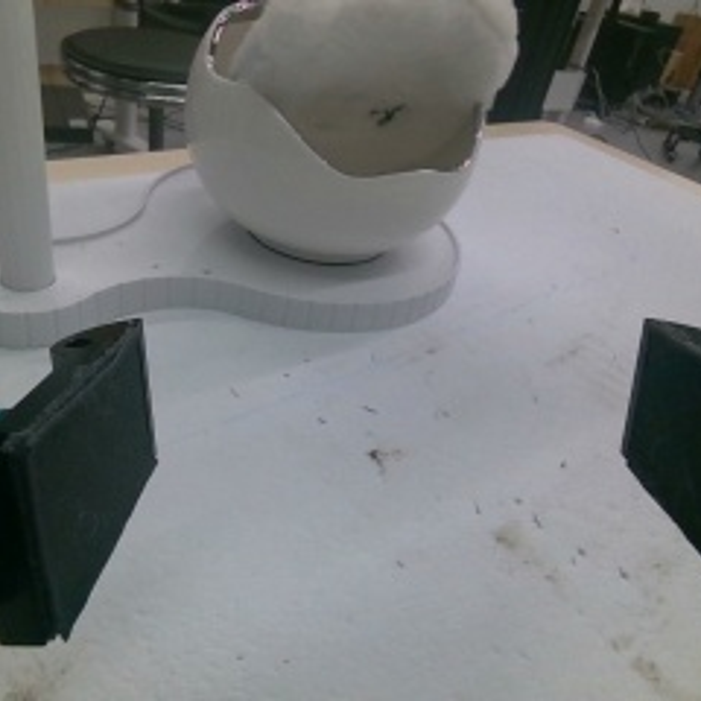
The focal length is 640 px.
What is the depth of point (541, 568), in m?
0.199
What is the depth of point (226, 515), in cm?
19.4
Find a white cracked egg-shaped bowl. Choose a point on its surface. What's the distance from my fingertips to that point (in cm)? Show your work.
Where the fingertips would meet: pixel (387, 392), depth ≈ 11.4 cm
White cracked egg-shaped bowl: pixel (331, 211), depth ≈ 26.2 cm
Ahead = object depth - fingertip depth = 26.2 - 11.4 = 14.8 cm
Right of the fingertips ≈ -1.0 cm
Down from the fingertips ≈ -6.5 cm
Total distance = sqrt(ahead^2 + right^2 + down^2) = sqrt(14.8^2 + (-1.0)^2 + (-6.5)^2) = 16.2 cm
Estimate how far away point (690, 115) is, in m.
3.561
